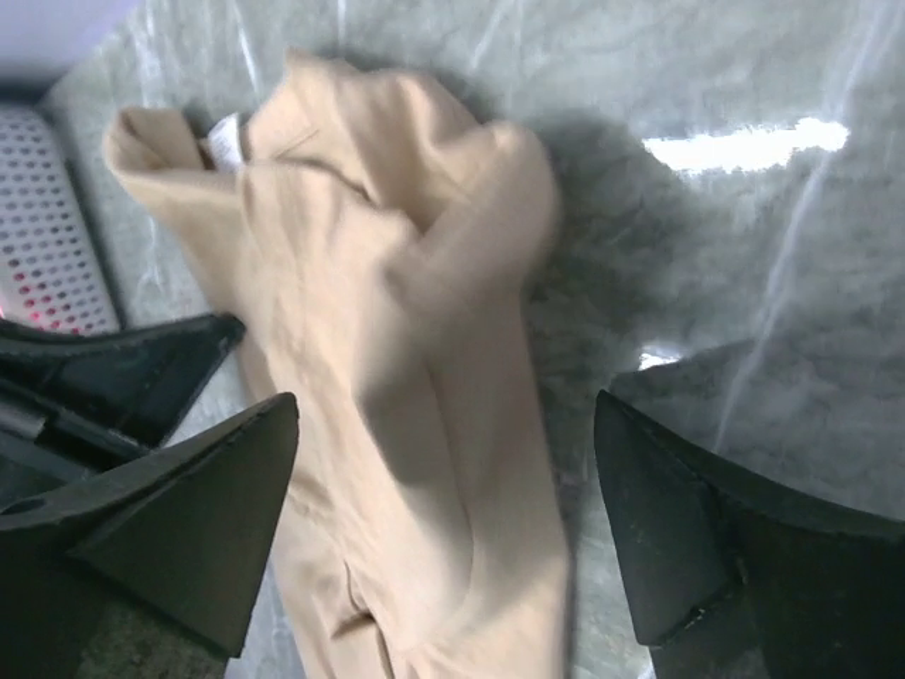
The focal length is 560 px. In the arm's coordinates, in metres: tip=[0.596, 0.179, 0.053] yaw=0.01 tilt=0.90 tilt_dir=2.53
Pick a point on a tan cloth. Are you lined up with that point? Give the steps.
Tan cloth: at (375, 239)
Where the gripper would land if it went straight down: (520, 369)
Error right in the picture ≈ -0.033 m
Error up in the picture ≈ 0.039 m
Picture right, in the arm's axes = (cos(yaw), sin(yaw)) = (cos(0.01), sin(0.01)) = (1.000, 0.010)
Picture up, in the arm's axes = (-sin(yaw), cos(yaw)) = (-0.010, 1.000)
Move = error right * picture right + error up * picture up = -0.033 * (1.000, 0.010) + 0.039 * (-0.010, 1.000) = (-0.033, 0.039) m
Goal = tip + move = (0.596, 0.179) + (-0.033, 0.039) = (0.563, 0.218) m
Distance to move = sqrt((-0.033)^2 + 0.039^2) = 0.051 m
Lined up (within 0.02 m)? 0.051 >= 0.02, so no
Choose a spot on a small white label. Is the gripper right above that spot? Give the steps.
Small white label: at (224, 137)
Where the gripper would land if it went straight down: (520, 369)
Error right in the picture ≈ -0.163 m
Error up in the picture ≈ 0.063 m
Picture right, in the arm's axes = (cos(yaw), sin(yaw)) = (cos(0.01), sin(0.01)) = (1.000, 0.010)
Picture up, in the arm's axes = (-sin(yaw), cos(yaw)) = (-0.010, 1.000)
Move = error right * picture right + error up * picture up = -0.163 * (1.000, 0.010) + 0.063 * (-0.010, 1.000) = (-0.164, 0.061) m
Goal = tip + move = (0.596, 0.179) + (-0.164, 0.061) = (0.432, 0.240) m
Distance to move = sqrt((-0.164)^2 + 0.061^2) = 0.175 m
Lined up (within 0.02 m)? 0.175 >= 0.02, so no
